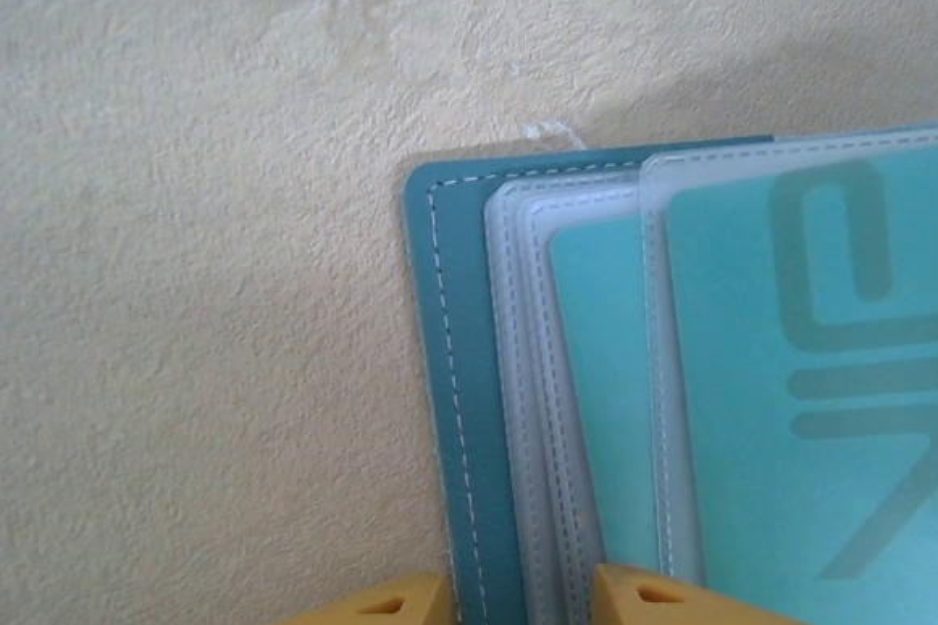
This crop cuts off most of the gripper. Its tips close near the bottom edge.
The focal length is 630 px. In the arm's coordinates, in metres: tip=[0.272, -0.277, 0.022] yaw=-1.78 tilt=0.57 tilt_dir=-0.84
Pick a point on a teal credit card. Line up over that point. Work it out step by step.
Teal credit card: at (840, 386)
Spot straight below the gripper: (515, 595)
Error right in the image ≈ 0.051 m
Error up in the image ≈ 0.030 m
Image right, in the arm's axes = (cos(yaw), sin(yaw)) = (cos(-1.78), sin(-1.78)) = (-0.208, -0.978)
Image up, in the arm's axes = (-sin(yaw), cos(yaw)) = (0.978, -0.208)
Move = error right × image right + error up × image up = 0.051 × (-0.208, -0.978) + 0.030 × (0.978, -0.208) = (0.019, -0.056) m
New position = tip + move = (0.272, -0.277) + (0.019, -0.056) = (0.291, -0.333) m
Distance to move = √(0.019² + (-0.056)²) = 0.059 m
Lined up before the move (within 0.02 m)? 0.059 ≥ 0.02, so no
